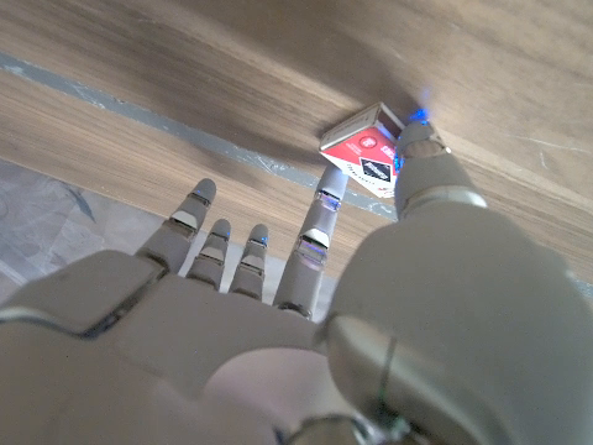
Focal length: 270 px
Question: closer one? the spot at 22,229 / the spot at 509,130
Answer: The spot at 509,130, I think.

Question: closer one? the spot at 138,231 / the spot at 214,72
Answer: The spot at 214,72, I think.

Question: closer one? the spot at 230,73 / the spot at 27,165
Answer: The spot at 230,73, I think.

